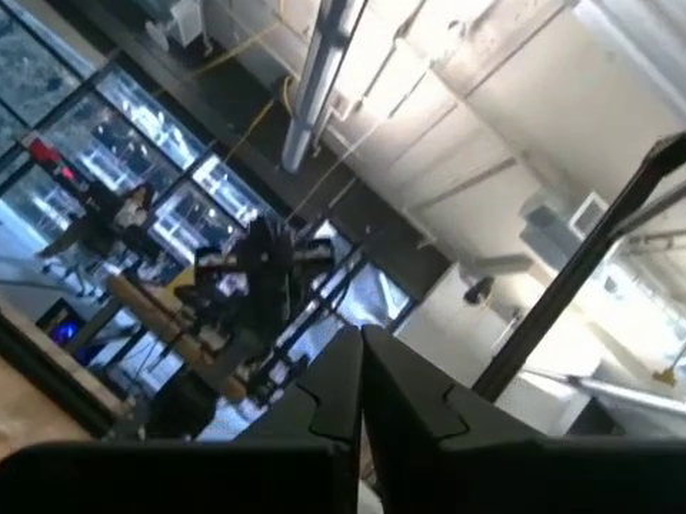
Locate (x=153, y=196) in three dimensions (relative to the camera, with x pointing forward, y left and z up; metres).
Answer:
(4.425, 1.847, 0.591)

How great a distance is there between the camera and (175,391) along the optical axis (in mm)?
682

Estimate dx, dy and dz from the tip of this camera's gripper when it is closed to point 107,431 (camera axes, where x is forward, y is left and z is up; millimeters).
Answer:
(557, 355, -240)

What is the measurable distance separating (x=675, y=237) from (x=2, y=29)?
592.6 centimetres

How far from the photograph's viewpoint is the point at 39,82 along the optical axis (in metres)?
4.33

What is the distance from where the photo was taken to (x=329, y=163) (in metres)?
4.81

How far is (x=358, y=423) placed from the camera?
0.213 ft

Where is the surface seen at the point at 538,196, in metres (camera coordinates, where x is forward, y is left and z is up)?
(3.365, -1.388, 0.433)

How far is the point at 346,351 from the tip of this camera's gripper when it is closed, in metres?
0.02

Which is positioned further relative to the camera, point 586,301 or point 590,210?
point 586,301

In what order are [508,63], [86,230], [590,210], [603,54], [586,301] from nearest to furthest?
[603,54], [508,63], [590,210], [586,301], [86,230]

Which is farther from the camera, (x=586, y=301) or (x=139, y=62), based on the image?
(x=139, y=62)

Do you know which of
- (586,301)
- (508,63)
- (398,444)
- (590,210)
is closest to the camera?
(398,444)

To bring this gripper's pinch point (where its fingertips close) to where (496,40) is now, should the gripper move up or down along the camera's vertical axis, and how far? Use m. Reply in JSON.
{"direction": "up", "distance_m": 1.234}

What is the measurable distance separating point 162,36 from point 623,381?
522.4cm

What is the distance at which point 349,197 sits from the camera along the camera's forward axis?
483.6 cm

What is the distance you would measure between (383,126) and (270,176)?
52.12 inches

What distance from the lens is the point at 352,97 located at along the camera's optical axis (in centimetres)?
397.4

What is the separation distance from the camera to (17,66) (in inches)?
169.73

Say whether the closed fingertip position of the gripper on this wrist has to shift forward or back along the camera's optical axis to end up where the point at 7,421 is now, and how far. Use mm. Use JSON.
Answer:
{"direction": "forward", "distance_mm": 422}

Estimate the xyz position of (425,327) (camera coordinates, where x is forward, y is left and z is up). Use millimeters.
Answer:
(4831, -843, -733)

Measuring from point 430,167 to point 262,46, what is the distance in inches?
76.38

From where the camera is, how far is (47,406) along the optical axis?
63.2 cm

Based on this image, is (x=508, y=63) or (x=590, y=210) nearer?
(x=508, y=63)

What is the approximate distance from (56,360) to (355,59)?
329.3 centimetres

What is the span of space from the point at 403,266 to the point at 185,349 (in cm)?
319.2

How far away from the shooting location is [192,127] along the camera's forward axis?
4566 mm
